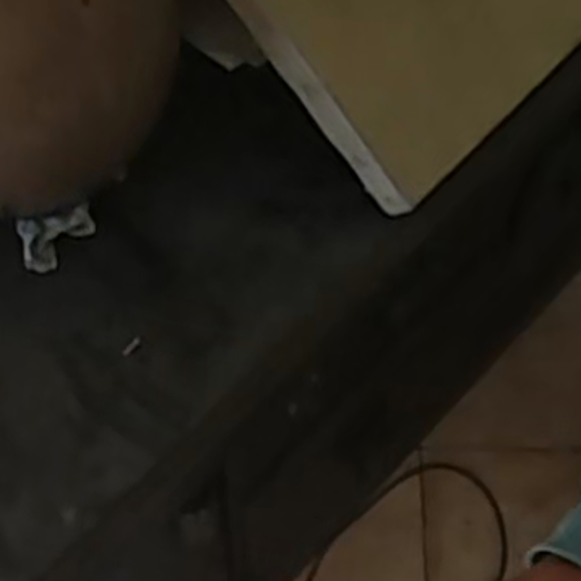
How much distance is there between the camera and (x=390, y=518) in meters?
1.473

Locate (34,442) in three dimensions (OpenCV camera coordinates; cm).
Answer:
(-15.8, 9.4, 63.4)

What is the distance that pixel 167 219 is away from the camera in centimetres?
71.5

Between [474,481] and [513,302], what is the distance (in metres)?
0.260

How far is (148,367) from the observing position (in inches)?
26.08

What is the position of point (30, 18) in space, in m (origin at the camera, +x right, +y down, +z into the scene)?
(-0.152, -0.158, 0.619)

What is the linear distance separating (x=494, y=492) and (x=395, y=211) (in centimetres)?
89.2

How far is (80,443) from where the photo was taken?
634 millimetres

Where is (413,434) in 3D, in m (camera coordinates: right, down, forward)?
(0.170, 0.201, 1.464)

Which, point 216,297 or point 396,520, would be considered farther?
point 396,520

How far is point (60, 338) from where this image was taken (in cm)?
67.0

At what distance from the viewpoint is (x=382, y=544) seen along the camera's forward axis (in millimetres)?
1447

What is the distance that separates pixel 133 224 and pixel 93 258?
37 millimetres

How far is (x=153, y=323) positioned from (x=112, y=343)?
1.18 inches

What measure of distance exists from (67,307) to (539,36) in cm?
40.3

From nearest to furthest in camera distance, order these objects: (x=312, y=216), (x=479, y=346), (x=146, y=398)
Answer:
(x=146, y=398), (x=312, y=216), (x=479, y=346)

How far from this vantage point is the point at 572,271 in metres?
1.581

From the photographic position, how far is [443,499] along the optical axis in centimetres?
149.9

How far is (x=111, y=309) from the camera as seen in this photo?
0.682 m

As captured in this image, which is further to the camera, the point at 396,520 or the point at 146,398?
the point at 396,520

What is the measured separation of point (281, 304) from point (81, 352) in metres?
0.137

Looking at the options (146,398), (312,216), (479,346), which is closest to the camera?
(146,398)
